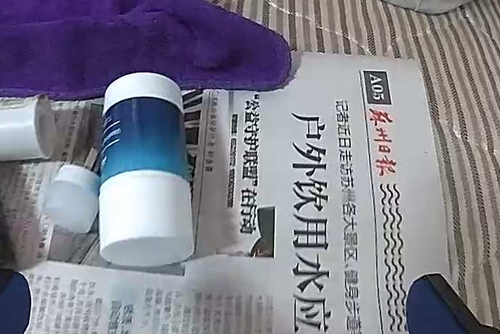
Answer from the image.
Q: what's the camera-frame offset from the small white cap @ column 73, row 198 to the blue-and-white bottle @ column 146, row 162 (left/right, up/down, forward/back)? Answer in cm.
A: right: 3.2, up: 1.5, back: 0.8
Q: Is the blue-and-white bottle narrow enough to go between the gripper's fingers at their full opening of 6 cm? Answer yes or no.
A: Yes.
